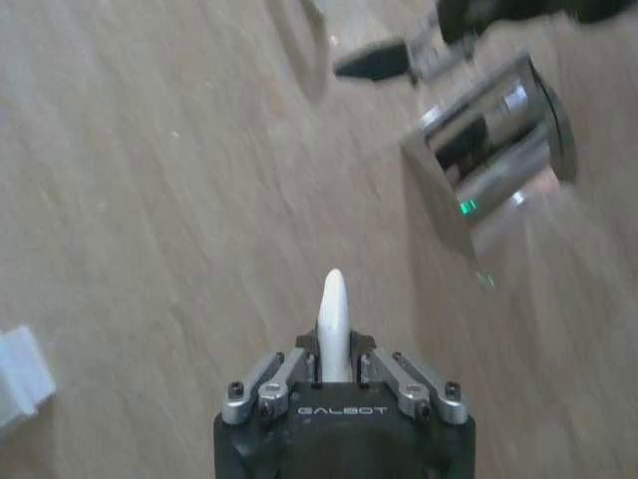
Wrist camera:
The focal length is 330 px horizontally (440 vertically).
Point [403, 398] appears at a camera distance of 13 centimetres.
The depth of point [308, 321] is 43 centimetres.
